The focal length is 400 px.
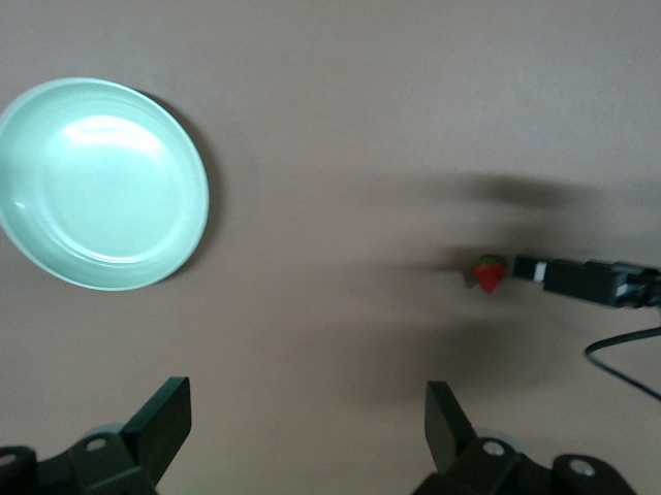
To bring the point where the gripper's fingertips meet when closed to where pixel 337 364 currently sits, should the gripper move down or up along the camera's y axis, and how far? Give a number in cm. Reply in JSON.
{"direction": "down", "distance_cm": 6.9}

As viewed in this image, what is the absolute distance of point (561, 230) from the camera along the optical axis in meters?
0.44

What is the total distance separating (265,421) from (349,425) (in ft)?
0.33

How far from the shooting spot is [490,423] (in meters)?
0.50

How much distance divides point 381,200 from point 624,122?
0.874 feet

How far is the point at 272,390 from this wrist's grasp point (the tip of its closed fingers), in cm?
32.7

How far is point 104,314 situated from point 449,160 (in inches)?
15.84

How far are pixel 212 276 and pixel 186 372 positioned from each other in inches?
4.79

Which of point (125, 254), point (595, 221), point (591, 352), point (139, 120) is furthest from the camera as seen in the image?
point (591, 352)

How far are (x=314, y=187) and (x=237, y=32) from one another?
160 millimetres

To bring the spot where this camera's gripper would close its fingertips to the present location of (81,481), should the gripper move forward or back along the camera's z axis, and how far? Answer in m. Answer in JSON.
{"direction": "back", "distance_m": 0.075}

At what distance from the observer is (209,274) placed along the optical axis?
427 mm

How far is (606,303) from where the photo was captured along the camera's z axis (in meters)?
0.29

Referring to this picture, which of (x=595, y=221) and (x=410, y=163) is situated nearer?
(x=410, y=163)

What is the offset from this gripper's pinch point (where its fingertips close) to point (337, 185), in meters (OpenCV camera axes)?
(0.014, -0.131, 0.247)

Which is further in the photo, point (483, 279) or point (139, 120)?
point (483, 279)

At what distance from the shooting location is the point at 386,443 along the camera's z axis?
0.50m

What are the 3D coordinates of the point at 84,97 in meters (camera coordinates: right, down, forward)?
(-0.229, -0.142, 0.363)

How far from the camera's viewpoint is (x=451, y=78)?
0.39 metres

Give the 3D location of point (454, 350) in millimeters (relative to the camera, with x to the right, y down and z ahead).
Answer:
(143, 116, 470)

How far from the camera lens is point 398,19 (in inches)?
14.74

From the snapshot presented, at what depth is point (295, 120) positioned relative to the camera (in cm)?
39.2

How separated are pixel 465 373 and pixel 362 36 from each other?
38.9cm

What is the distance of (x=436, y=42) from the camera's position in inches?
15.04

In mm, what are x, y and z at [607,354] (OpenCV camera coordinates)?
(336, 126, 486)

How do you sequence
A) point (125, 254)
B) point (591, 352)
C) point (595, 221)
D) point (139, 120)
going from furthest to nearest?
point (591, 352)
point (595, 221)
point (125, 254)
point (139, 120)
